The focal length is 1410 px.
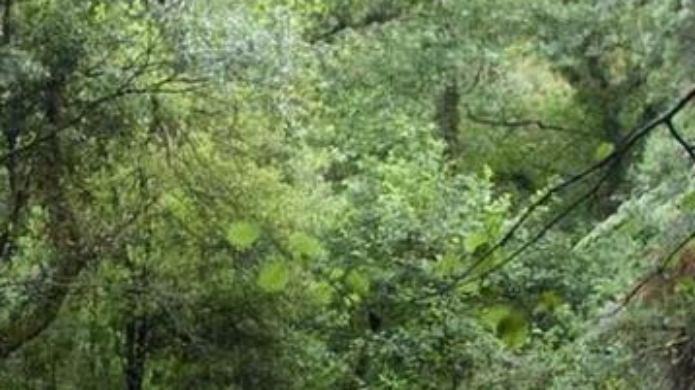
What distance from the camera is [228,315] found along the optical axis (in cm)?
1264

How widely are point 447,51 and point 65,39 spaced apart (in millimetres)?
6762

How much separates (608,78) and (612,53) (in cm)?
53

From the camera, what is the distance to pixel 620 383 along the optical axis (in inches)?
291

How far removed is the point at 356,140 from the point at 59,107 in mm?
6048

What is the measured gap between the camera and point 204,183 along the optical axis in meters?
11.7

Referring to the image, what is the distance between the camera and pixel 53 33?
1076 cm

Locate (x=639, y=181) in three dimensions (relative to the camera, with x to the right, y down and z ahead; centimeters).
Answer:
(205, -10, 976)

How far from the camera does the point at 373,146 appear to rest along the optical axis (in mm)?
16730

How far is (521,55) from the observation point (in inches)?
677

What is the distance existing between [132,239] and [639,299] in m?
5.71

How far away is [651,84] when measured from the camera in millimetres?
13863

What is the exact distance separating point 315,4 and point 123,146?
4.66 meters

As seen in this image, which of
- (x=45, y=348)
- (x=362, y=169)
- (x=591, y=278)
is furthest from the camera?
(x=362, y=169)

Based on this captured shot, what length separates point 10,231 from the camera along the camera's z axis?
11.3 meters

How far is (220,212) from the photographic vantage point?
11728 millimetres

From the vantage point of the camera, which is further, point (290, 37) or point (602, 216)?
point (602, 216)

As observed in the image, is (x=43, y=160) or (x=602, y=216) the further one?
(x=602, y=216)

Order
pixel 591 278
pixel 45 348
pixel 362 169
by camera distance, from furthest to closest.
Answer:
pixel 362 169 > pixel 45 348 > pixel 591 278

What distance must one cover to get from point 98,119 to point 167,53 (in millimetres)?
780

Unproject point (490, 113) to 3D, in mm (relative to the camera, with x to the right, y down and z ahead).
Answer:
(1787, -1021, 17625)

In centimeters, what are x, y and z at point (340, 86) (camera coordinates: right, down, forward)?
(-7, -131, 1720)

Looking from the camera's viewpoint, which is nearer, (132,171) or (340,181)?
(132,171)
